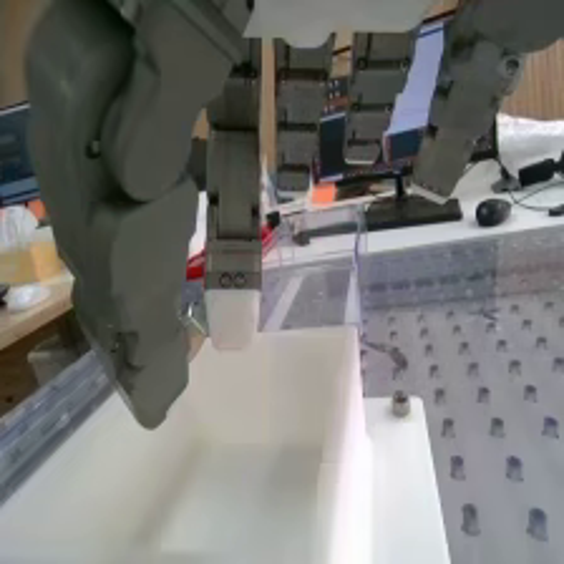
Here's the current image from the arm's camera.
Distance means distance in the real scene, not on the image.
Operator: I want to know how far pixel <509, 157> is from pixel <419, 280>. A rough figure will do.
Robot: 844 mm
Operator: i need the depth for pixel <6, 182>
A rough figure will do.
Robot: 1844 mm
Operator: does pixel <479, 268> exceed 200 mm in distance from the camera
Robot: yep
